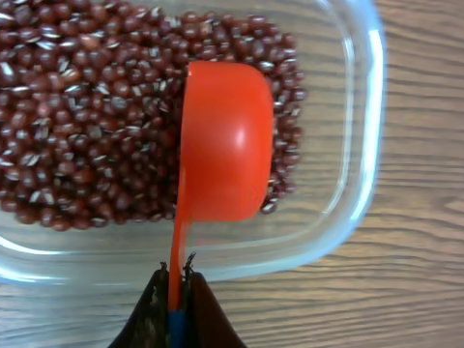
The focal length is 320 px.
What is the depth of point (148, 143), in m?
0.135
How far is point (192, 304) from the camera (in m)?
0.071
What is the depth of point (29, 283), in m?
0.165
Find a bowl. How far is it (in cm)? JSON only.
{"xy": [103, 259], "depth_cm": 17.4}
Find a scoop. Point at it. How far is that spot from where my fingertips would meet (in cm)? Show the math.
Where the fingertips would meet: at (185, 287), depth: about 9.5 cm
Scoop: at (228, 119), depth: about 9.8 cm
Ahead = object depth - fingertip depth = 9.8 - 9.5 = 0.3 cm
Right of the fingertips: about 1.3 cm
Down from the fingertips: about -5.1 cm
Distance = sqrt(ahead^2 + right^2 + down^2) = sqrt(0.3^2 + 1.3^2 + (-5.1)^2) = 5.3 cm
